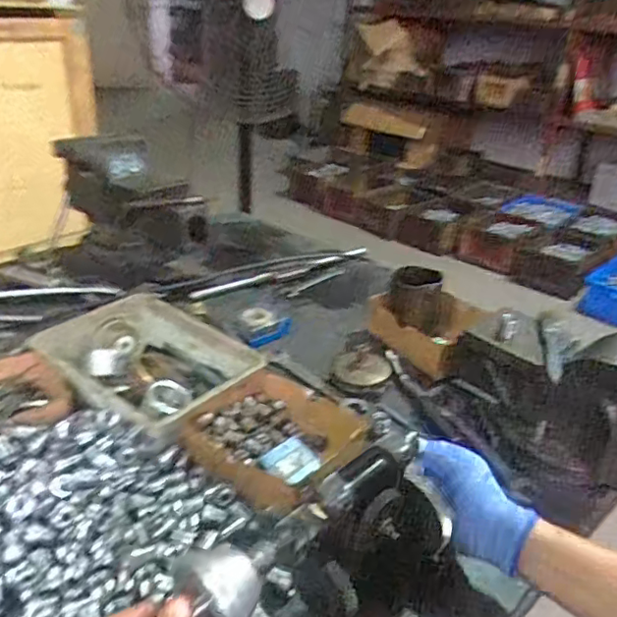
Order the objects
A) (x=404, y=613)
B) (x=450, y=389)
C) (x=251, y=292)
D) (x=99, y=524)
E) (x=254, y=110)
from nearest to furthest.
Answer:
1. (x=404, y=613)
2. (x=99, y=524)
3. (x=450, y=389)
4. (x=251, y=292)
5. (x=254, y=110)

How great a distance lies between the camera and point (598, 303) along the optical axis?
236.2 cm

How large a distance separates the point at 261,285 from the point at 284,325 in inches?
6.68

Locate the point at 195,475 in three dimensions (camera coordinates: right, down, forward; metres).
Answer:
(-0.117, 0.171, 0.613)

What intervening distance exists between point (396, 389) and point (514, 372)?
0.160m

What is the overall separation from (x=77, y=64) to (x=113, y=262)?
1.393 metres

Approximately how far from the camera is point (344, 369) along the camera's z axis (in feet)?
2.600

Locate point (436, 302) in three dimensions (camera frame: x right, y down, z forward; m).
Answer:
(0.189, -0.009, 0.878)

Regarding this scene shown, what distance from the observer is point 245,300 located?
989 mm

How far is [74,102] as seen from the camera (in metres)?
2.236

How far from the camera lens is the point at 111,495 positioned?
575 mm

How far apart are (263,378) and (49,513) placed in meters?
0.275

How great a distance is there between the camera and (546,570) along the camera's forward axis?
487 mm

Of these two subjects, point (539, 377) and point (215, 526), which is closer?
point (215, 526)

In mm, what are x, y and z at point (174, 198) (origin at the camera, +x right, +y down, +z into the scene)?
(-232, -190, 1034)

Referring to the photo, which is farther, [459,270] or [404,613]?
[459,270]

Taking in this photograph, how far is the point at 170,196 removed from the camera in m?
1.038

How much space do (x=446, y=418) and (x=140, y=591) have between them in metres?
0.411

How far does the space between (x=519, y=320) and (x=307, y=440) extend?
28.6cm

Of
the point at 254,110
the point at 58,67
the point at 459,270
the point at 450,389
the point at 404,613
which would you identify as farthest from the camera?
the point at 459,270

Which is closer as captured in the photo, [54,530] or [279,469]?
[54,530]

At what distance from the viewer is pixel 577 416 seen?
25.87 inches

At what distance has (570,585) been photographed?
18.85 inches
